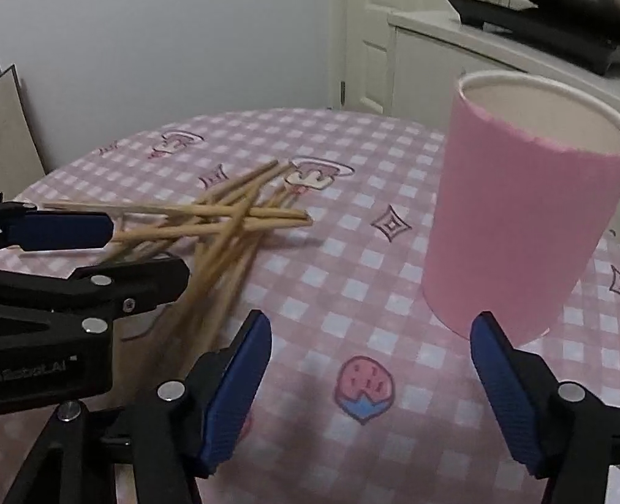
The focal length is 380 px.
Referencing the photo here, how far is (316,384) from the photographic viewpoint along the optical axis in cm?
16.1

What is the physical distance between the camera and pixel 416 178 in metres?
0.269

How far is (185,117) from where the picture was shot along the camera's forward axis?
1.484 m

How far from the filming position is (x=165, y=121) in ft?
4.772

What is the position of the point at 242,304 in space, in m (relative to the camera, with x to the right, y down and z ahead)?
(-0.035, 0.027, 0.196)

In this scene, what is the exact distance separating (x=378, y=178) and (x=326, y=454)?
0.636 feet

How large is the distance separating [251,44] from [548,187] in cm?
157.0

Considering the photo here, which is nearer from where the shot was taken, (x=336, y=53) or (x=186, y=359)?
(x=186, y=359)

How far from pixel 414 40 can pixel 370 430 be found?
0.516 metres

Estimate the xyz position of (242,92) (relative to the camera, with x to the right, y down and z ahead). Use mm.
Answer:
(-307, -675, 1526)

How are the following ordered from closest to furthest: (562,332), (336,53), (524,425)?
(524,425), (562,332), (336,53)

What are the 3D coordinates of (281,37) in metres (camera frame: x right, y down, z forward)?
(-0.148, -0.895, 1.426)

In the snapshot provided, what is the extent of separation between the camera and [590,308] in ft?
0.554

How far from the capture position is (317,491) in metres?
0.126

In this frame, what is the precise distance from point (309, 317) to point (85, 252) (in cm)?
16.5

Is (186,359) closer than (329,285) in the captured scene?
Yes

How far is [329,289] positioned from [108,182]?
224mm

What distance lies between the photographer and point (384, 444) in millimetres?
138

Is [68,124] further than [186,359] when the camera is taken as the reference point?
Yes

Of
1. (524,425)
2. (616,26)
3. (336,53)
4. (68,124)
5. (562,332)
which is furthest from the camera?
(336,53)

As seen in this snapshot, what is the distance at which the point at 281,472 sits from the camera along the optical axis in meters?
0.133

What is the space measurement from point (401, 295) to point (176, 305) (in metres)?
0.120

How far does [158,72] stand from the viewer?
4.291 ft
